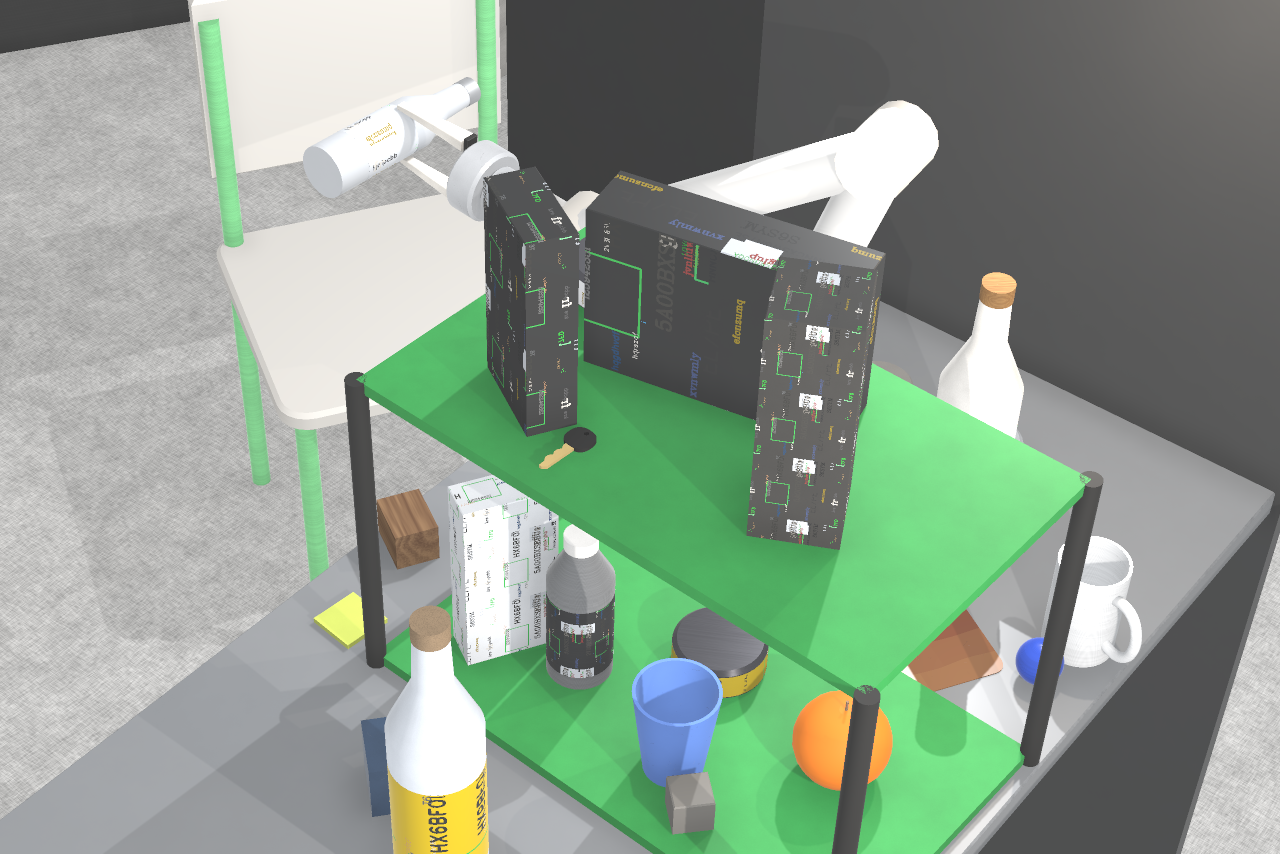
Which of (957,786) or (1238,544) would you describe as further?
(1238,544)

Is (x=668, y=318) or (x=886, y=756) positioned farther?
(x=886, y=756)

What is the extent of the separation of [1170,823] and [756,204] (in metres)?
0.908

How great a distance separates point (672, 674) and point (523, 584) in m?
0.160

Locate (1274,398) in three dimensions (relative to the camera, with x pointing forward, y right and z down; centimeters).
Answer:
(209.8, 60.5, -2.7)

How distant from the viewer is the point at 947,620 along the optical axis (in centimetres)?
156.6

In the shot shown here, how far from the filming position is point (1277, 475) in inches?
84.42

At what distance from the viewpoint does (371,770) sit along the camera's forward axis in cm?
179.1

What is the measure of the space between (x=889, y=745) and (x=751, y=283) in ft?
1.421

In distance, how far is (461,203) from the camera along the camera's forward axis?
2337 millimetres

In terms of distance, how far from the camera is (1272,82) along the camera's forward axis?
1.922 meters

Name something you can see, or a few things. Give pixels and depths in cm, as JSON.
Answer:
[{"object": "key", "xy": [571, 444], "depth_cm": 168.4}, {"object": "box", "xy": [498, 567], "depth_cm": 187.6}]

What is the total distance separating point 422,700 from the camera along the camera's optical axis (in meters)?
1.617

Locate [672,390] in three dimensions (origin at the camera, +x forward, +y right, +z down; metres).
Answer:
(1.738, 0.026, -0.029)

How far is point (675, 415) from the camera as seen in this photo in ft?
5.638

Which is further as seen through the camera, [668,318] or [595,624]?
[595,624]

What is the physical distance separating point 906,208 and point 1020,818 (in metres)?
0.828

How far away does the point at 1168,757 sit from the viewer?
2450 mm
